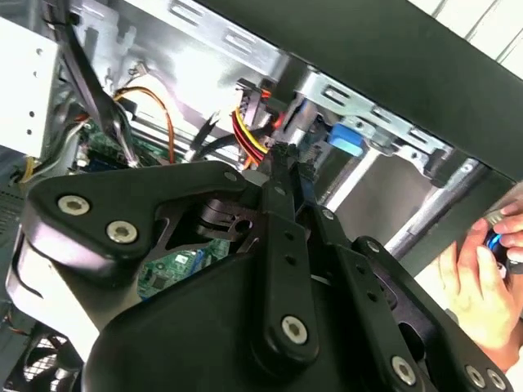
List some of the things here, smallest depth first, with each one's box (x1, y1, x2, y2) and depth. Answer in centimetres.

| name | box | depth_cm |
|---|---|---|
| black cable | [42, 0, 137, 166] | 18.7 |
| black cable | [114, 102, 140, 167] | 23.6 |
| black cable | [190, 114, 217, 154] | 26.5 |
| orange wire | [114, 87, 175, 163] | 27.6 |
| green circuit board | [86, 122, 183, 172] | 31.4 |
| black cable | [20, 123, 83, 183] | 31.4 |
| black cooling fan | [5, 323, 83, 392] | 33.5 |
| green circuit board | [138, 239, 229, 299] | 41.2 |

